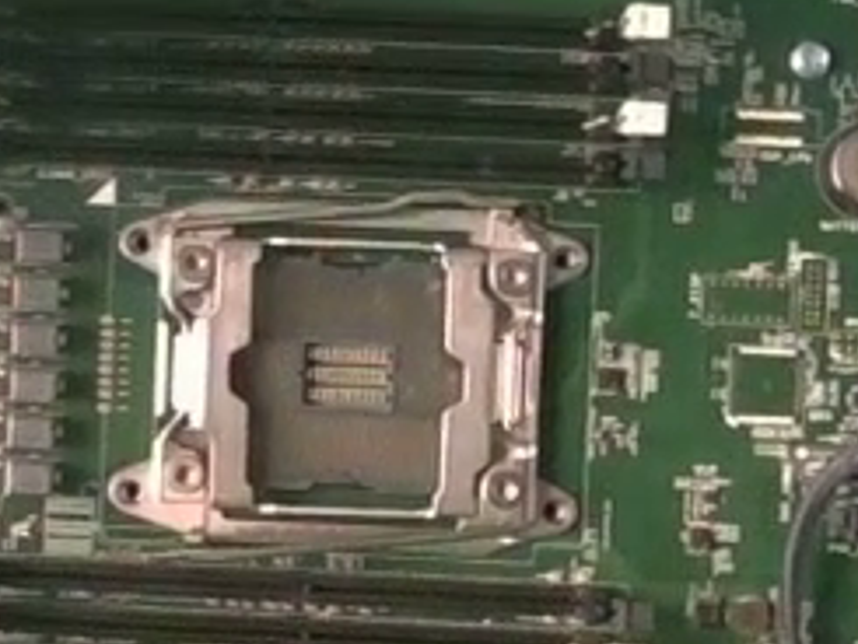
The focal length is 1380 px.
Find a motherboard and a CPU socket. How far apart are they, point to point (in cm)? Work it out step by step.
Motherboard: pixel (257, 379), depth ≈ 31.1 cm
CPU socket: pixel (348, 355), depth ≈ 31.1 cm
Difference in the image plane ≈ 2.1 cm
Depth difference = 31.1 - 31.1 = 0.0 cm
Total distance = √(difference in the image plane² + depth difference²) = √(2.1² + 0.0²) = 2.1 cm
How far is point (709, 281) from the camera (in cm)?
31.0
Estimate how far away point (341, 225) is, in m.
0.311
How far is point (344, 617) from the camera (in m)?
0.311
